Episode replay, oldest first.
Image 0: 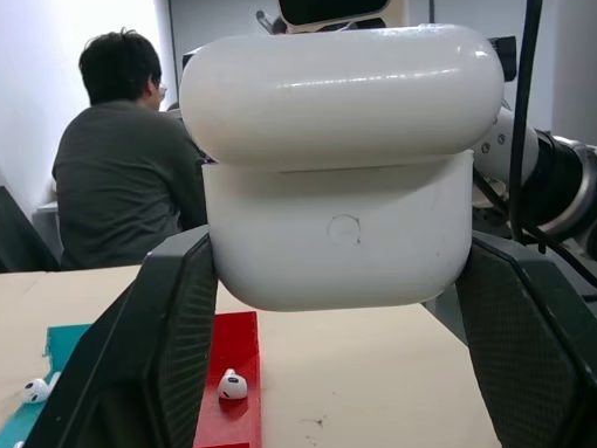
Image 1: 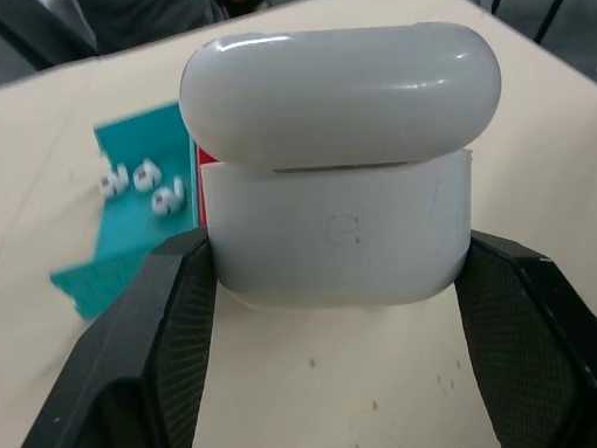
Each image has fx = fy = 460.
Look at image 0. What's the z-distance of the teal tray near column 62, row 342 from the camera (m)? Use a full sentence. Judging by eye, the teal tray near column 62, row 342 is 0.331 m from the camera.
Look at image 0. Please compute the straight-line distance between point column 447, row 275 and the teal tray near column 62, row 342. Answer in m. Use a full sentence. A string stretched from point column 447, row 275 to the teal tray near column 62, row 342 would measure 0.323 m.
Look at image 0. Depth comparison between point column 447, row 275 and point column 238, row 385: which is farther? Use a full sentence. Looking at point column 447, row 275 and point column 238, row 385, the one further back is point column 238, row 385.
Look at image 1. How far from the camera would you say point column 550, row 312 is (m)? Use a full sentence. The distance from the camera to point column 550, row 312 comes out to 0.065 m.
